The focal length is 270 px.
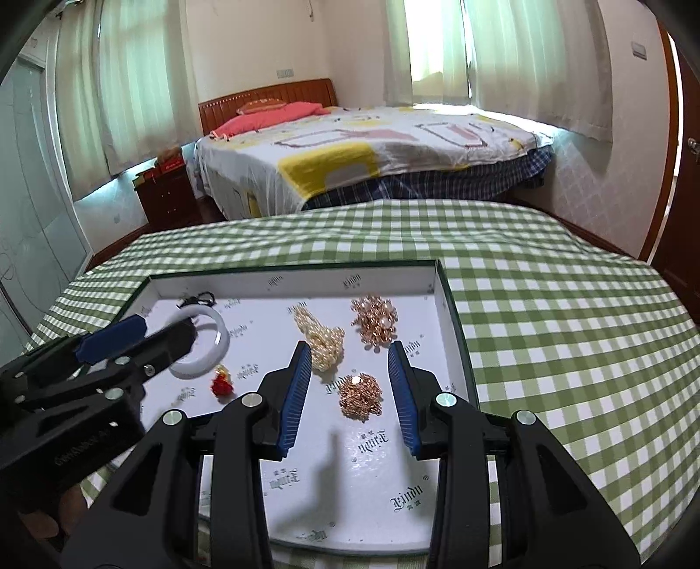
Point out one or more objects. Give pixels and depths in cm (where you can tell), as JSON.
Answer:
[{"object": "pearl strand", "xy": [321, 335]}, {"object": "white jade bangle", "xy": [205, 345]}, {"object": "rose-gold pearl brooch", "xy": [376, 321], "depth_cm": 20.5}, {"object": "shallow white tray", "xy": [442, 301], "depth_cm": 20.7}, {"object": "green checked cloth", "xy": [568, 328], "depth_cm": 18.3}]

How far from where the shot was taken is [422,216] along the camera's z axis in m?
0.40

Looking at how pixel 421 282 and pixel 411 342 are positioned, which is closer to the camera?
pixel 411 342

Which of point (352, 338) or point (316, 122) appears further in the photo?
point (316, 122)

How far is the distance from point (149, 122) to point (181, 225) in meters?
1.00

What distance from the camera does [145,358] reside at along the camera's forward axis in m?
0.09

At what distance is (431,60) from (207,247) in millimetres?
1816

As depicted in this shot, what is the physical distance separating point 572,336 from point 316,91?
2.90 metres

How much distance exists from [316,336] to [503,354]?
0.14 meters

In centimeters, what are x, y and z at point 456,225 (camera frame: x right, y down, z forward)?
(15.8, -8.4, 37.4)

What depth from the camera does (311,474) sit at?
0.13 metres

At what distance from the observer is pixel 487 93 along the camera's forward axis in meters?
1.13

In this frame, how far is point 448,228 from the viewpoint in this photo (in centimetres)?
37.1

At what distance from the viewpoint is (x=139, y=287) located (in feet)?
0.82

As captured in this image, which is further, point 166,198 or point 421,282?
point 166,198

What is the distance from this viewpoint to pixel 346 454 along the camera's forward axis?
0.14 meters

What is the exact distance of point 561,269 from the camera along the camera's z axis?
24.4cm

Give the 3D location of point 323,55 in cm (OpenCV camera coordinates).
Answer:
(-27.4, -238.0, 208.3)
